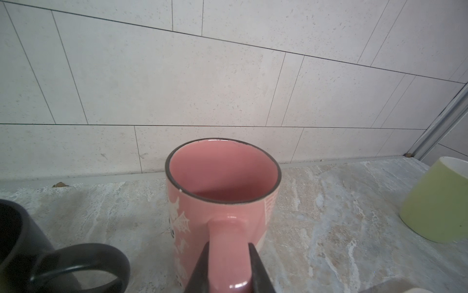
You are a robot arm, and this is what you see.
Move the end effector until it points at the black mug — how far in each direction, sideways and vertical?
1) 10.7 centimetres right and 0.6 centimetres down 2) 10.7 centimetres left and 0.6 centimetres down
2
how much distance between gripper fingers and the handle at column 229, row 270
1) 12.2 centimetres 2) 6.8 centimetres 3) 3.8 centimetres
3
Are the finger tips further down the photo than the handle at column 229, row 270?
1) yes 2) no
2
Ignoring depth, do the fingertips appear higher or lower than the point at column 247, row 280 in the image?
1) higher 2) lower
1
